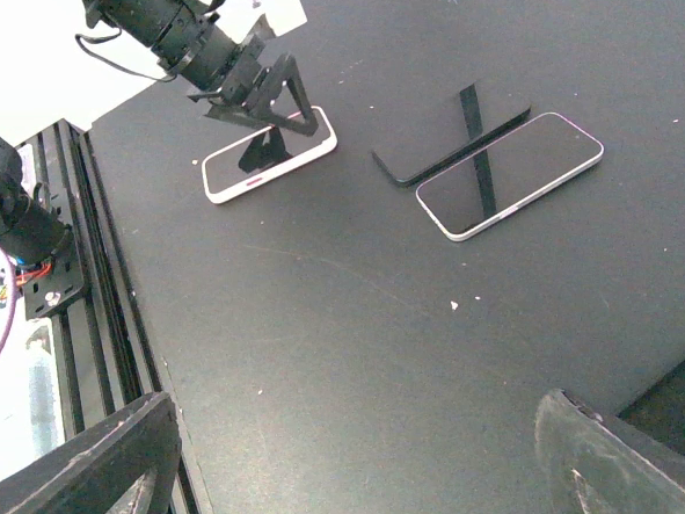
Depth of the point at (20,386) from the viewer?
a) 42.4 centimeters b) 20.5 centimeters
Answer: a)
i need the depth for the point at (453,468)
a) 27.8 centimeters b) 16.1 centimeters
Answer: a)
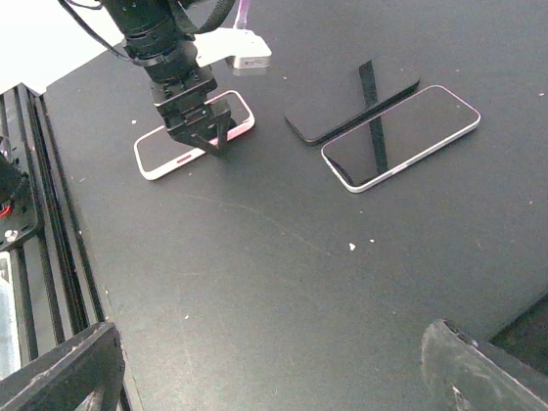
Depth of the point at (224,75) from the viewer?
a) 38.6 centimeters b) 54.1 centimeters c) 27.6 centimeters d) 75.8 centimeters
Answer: b)
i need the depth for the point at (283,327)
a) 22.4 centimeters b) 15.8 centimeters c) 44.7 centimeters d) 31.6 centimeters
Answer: d)
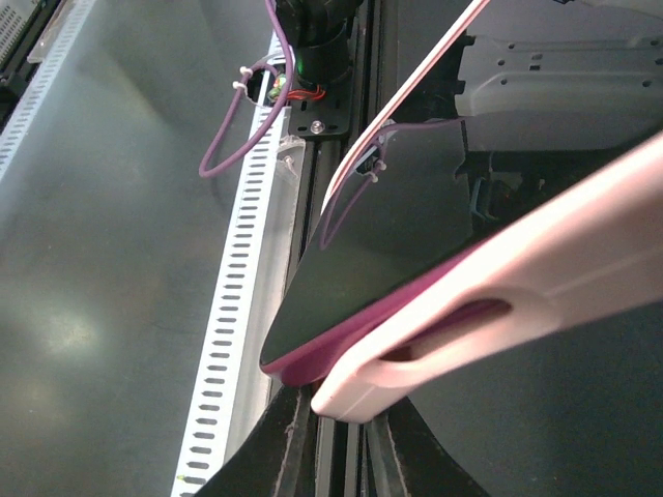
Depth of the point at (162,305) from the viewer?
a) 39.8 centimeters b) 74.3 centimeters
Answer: a)
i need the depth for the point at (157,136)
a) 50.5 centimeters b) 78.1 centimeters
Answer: a)
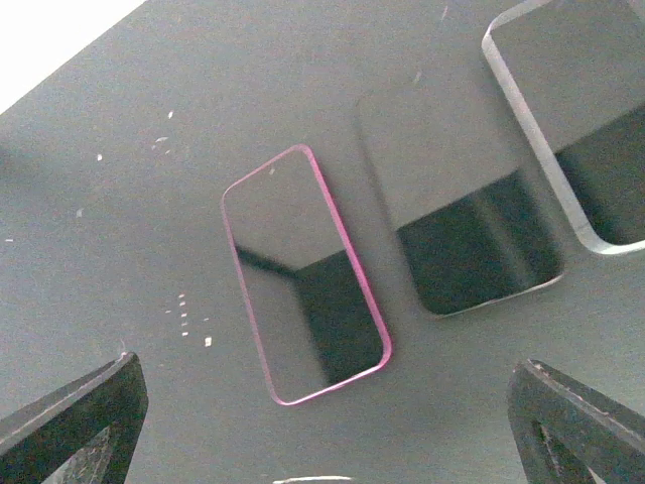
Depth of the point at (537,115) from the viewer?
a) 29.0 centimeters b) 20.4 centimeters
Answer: b)
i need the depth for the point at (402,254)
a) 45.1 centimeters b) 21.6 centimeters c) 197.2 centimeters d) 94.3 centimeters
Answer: b)
